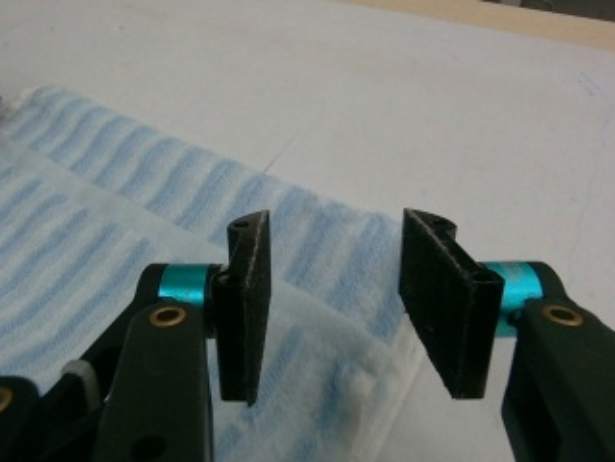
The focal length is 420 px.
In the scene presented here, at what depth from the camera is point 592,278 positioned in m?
0.157

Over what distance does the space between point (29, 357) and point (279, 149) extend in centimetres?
14.0

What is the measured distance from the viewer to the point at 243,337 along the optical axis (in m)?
0.077

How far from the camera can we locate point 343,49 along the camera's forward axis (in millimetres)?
265

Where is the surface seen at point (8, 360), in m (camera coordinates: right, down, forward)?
(-0.111, 0.048, 0.150)

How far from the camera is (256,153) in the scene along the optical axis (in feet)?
0.696

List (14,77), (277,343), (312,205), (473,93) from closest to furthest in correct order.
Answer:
(277,343), (312,205), (473,93), (14,77)

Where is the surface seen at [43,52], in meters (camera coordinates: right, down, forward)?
(-0.195, -0.131, 0.298)

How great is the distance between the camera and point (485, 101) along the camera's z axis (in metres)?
0.222

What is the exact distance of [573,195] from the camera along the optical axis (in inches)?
7.12

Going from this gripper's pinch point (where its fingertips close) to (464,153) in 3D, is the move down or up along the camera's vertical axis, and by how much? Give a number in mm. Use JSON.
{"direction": "up", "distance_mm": 45}

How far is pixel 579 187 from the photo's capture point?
18.3 cm

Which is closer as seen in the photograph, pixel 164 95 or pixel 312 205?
pixel 312 205

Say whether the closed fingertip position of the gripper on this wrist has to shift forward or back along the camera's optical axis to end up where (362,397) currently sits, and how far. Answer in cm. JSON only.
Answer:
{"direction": "forward", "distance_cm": 2.5}

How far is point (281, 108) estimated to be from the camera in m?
0.233

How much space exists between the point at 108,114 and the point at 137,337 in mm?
220

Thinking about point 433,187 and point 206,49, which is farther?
point 206,49

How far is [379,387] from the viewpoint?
13.8cm

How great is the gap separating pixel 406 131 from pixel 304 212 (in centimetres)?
7.2

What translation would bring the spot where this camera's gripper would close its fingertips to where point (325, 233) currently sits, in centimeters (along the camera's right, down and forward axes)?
(0.3, -0.7, 6.5)

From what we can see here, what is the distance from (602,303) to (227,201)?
0.154 metres

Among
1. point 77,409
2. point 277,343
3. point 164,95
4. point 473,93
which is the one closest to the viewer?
point 77,409

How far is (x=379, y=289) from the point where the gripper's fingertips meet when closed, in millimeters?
54

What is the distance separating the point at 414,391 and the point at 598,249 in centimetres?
9.4

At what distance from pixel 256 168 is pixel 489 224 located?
0.109 metres

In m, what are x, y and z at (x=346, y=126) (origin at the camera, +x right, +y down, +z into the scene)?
(0.021, -0.055, 0.220)

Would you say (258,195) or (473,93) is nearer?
(258,195)
